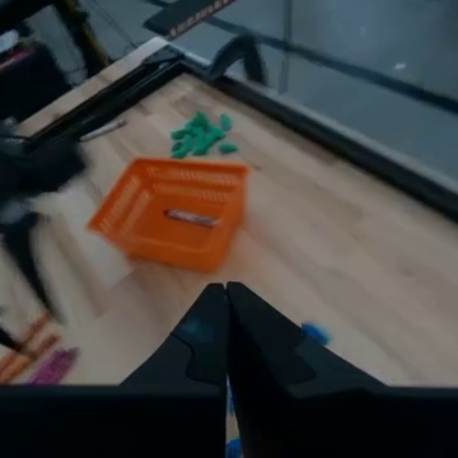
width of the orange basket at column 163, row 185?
About 15.3 centimetres

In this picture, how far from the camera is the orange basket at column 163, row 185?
About 50.1 centimetres

